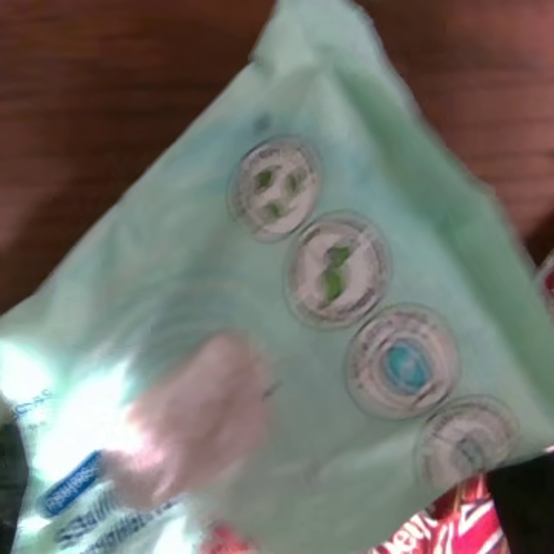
Euclidean distance to the green wipes pack at pixel x=277, y=359 from fingertips - 2.4 centimetres
